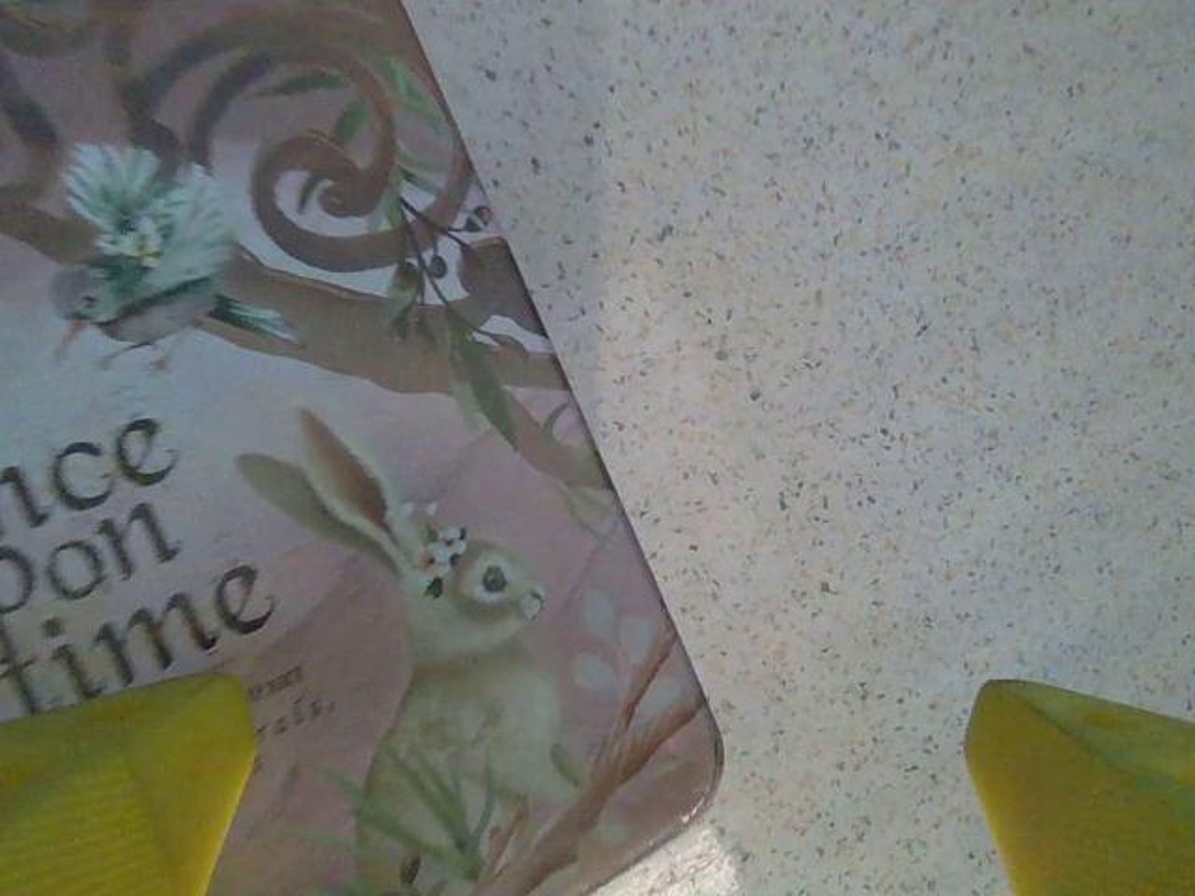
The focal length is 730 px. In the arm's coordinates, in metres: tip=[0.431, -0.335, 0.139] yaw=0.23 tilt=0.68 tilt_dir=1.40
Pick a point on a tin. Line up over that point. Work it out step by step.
Tin: pixel (282, 469)
Going straight down, the gripper lands at: (544, 670)
Error right in the image ≈ -0.044 m
Error up in the image ≈ 0.035 m
Image right, in the arm's axes = (cos(yaw), sin(yaw)) = (cos(0.23), sin(0.23)) = (0.974, 0.228)
Image up, in the arm's axes = (-sin(yaw), cos(yaw)) = (-0.228, 0.974)
Move = error right * image right + error up * image up = -0.044 * (0.974, 0.228) + 0.035 * (-0.228, 0.974) = (-0.051, 0.024) m
Target = tip + move = (0.431, -0.335) + (-0.051, 0.024) = (0.380, -0.311) m
Length of the move = sqrt((-0.051)^2 + 0.024^2) = 0.056 m
Lined up already (within 0.02 m)? 0.056 >= 0.02, so no
